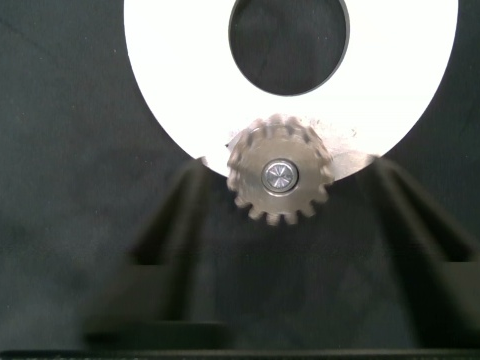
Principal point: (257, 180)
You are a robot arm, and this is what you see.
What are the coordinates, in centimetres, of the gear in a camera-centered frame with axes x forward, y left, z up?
(11.8, -0.8, 0.2)

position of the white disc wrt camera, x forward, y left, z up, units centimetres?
(14.5, -4.7, 3.1)

